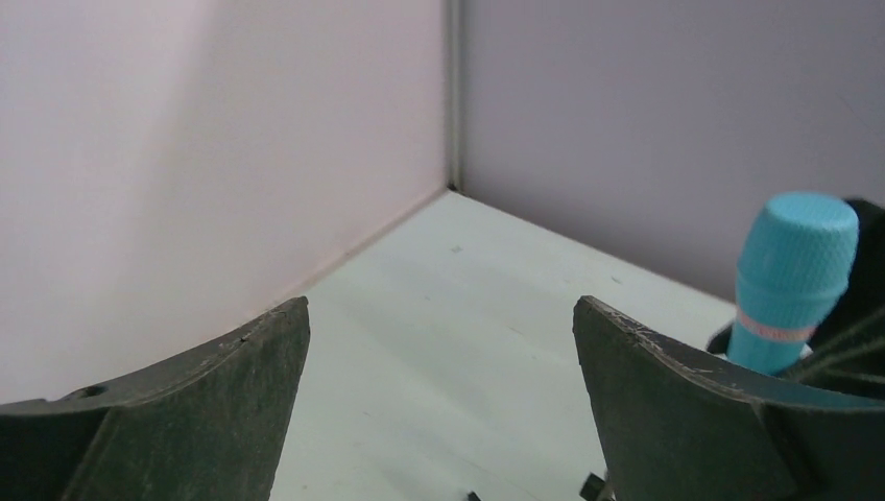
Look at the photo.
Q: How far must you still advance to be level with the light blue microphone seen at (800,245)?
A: 54 millimeters
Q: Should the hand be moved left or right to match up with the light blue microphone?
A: right
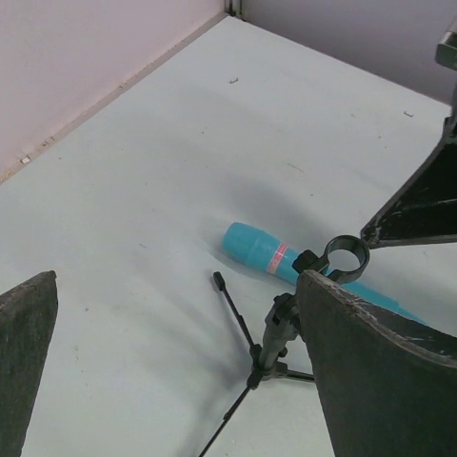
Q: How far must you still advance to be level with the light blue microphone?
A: 203 millimeters
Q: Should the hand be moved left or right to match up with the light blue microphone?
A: right
